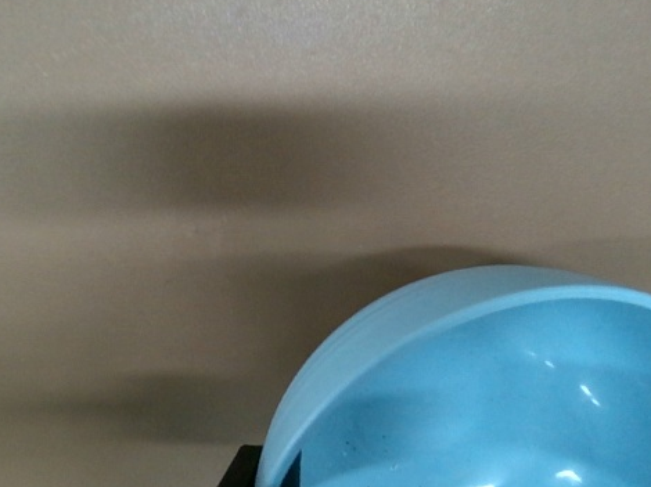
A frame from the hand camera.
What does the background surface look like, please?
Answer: Plain, brownish-beige and smooth
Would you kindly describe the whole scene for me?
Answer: A shiny light blue bowl is partly in view at the lower right, cut off by the edges of the photo. A small dark part shows beside it at the bottom edge, and the rest is a plain brownish surface with several soft shadows.
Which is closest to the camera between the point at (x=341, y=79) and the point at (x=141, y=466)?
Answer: point at (x=341, y=79)
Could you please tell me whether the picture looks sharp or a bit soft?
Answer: A bit soft and grainy
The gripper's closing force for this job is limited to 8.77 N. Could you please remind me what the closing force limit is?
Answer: 8.77 N
